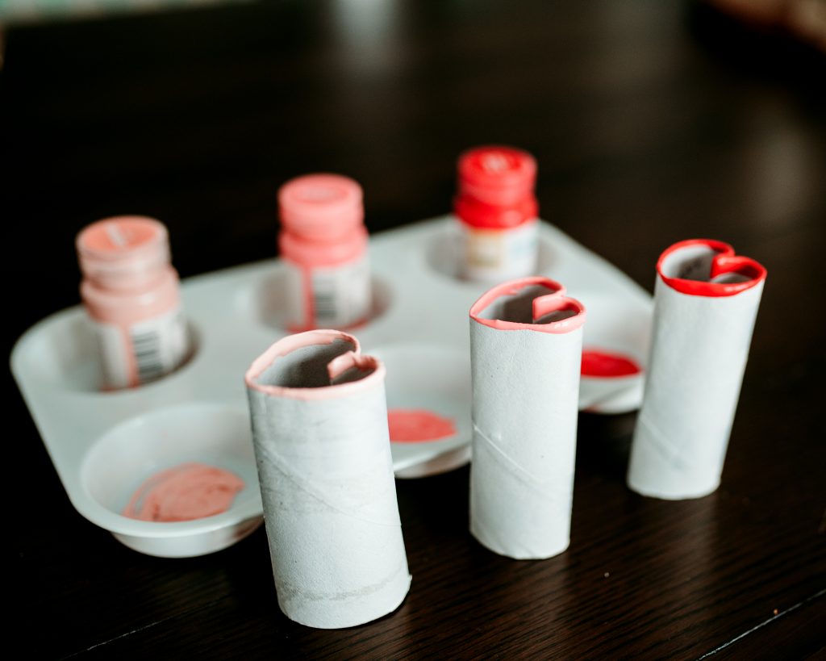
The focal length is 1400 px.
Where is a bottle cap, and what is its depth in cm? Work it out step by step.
Position in the image: (123, 251)
Edge pixels: (77, 255), (168, 248)
Apparent size = √((168 - 77)² + (255 - 248)²) = 91 px
Actual size ≈ 3.7 cm
Distance from the camera = focal length × actual size / apparent size = 1400 × 3.7 / 91 = 56.9 cm
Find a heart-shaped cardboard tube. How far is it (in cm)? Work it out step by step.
Position in the image: (314, 366)
Edge pixels: (248, 371), (380, 361)
Apparent size = √((380 - 248)² + (371 - 361)²) = 132 px
Actual size ≈ 4.3 cm
Distance from the camera = focal length × actual size / apparent size = 1400 × 4.3 / 132 = 45.6 cm
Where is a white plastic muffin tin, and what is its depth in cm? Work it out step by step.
Position in the image: (244, 332)
Edge pixels: (41, 436), (641, 291)
Apparent size = √((641 - 41)² + (436 - 291)²) = 617 px
Actual size ≈ 26.0 cm
Distance from the camera = focal length × actual size / apparent size = 1400 × 26.0 / 617 = 59.0 cm
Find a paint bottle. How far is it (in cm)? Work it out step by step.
Position in the image: (132, 300)
Edge pixels: (117, 217), (147, 381)
Apparent size = √((147 - 117)² + (381 - 217)²) = 167 px
Actual size ≈ 6.8 cm
Distance from the camera = focal length × actual size / apparent size = 1400 × 6.8 / 167 = 57.0 cm
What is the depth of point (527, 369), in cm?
46.6
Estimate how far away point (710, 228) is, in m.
0.717
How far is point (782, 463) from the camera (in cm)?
54.8
